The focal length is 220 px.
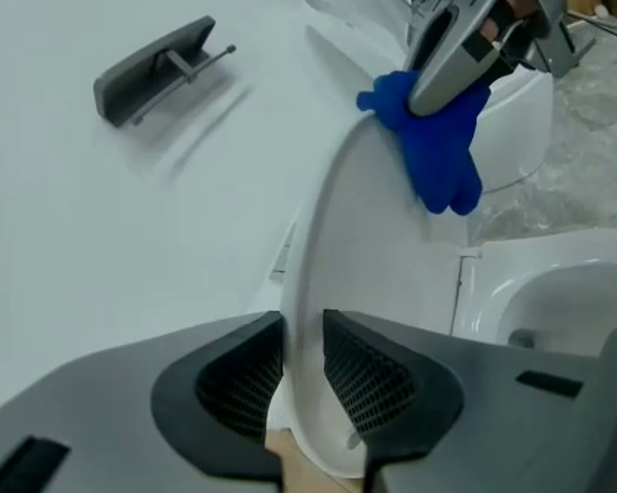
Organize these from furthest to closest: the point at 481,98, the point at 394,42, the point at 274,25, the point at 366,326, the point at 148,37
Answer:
the point at 394,42 → the point at 274,25 → the point at 148,37 → the point at 481,98 → the point at 366,326

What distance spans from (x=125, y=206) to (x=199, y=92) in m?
0.282

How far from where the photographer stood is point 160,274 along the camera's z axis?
33.9 cm

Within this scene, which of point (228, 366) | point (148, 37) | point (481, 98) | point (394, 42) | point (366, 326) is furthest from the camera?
point (394, 42)

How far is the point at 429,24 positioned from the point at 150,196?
445 millimetres

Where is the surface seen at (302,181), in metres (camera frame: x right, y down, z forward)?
(-0.015, -0.159, 0.530)

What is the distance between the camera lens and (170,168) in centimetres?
34.8

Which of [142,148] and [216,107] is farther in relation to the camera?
[216,107]

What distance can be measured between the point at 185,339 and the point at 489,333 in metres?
0.426

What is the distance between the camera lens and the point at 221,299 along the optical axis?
0.401m

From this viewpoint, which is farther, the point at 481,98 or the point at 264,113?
the point at 264,113

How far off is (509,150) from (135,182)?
1107 millimetres

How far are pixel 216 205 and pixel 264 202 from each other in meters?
0.103

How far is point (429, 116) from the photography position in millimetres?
143

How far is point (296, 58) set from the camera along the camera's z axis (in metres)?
0.543

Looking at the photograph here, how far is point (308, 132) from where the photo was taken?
0.553 metres

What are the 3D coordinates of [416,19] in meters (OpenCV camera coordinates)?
(1.220, -2.390, 1.510)

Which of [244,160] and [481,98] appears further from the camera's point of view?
[244,160]

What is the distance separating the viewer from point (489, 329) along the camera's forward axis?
313 millimetres

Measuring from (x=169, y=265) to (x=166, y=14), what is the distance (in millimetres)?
593

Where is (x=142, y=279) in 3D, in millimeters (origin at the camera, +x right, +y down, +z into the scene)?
(-266, 63, 321)

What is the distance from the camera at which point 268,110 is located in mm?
478

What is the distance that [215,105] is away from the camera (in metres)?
0.397
